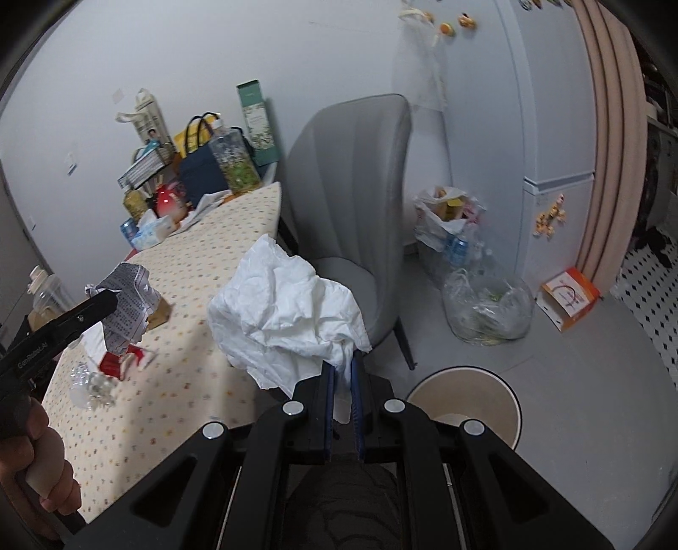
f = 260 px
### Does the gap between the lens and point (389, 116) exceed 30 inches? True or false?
False.

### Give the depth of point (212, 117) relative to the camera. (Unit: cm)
Its depth is about 66.7 centimeters.

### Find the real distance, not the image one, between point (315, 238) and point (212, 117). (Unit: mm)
Looks like 577 millimeters.

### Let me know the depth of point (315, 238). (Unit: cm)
It's about 83.0 centimeters away.

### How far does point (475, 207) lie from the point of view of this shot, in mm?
964 millimeters from the camera.

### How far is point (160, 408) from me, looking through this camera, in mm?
Around 204 millimeters.

